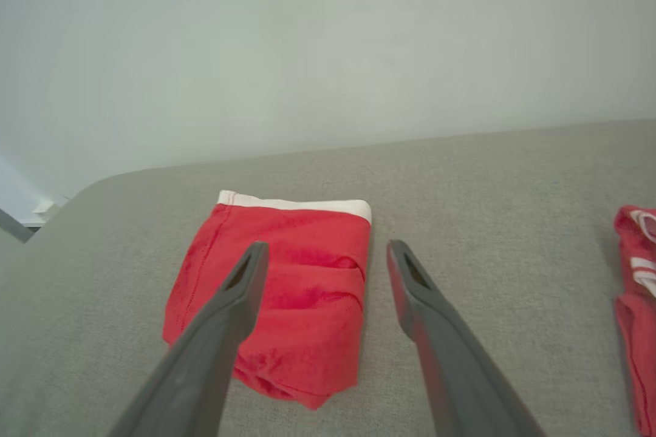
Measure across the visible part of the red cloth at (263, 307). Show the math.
Actual size ≈ 16.6 cm
Endpoints: (257, 391), (273, 200)
Size in pixels = sqrt((273 - 257)^2 + (391 - 200)^2) = 192 px
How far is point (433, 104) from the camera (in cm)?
51.1
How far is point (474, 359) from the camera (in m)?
0.064
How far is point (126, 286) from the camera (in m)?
0.330
